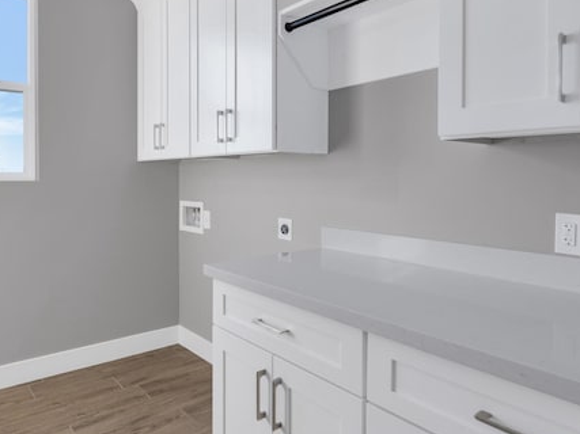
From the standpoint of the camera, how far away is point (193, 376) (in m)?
2.89

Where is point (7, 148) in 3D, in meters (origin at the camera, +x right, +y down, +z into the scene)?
(-1.71, -0.42, 2.71)

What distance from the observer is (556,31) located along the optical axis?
104 centimetres

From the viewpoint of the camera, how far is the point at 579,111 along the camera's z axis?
3.34 feet

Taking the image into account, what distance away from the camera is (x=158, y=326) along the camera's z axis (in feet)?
10.9

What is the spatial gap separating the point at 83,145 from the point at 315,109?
5.69 feet

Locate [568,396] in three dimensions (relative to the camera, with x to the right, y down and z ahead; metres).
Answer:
(0.48, 0.31, 0.77)

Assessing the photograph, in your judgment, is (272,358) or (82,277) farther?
(82,277)

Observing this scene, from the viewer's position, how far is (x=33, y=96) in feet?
8.92

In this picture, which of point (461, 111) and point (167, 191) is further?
point (167, 191)

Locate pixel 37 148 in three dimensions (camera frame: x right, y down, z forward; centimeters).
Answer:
(-155, -43, 274)

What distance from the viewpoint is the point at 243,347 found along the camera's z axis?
1585 mm

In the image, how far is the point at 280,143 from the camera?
6.19 feet

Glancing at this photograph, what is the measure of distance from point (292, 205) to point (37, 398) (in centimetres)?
185

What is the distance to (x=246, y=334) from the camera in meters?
1.57

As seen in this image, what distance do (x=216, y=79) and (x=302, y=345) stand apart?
142 cm

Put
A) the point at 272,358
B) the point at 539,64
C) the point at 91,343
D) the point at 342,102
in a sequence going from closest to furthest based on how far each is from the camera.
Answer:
the point at 539,64, the point at 272,358, the point at 342,102, the point at 91,343

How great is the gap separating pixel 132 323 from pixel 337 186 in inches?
78.2

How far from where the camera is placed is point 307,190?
2208mm

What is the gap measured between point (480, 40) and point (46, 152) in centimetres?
259

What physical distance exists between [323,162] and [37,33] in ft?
6.56

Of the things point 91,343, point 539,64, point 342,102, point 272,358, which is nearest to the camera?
point 539,64

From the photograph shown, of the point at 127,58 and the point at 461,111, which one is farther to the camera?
the point at 127,58
